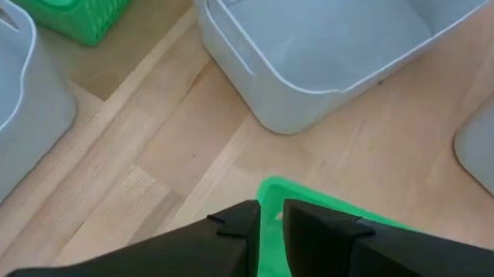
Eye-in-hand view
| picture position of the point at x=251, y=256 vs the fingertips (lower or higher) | lower |
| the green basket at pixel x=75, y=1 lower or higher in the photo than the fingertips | higher |
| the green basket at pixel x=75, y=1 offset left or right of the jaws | 0.12 meters to the left |
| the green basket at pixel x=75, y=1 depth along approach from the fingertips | 0.14 meters |
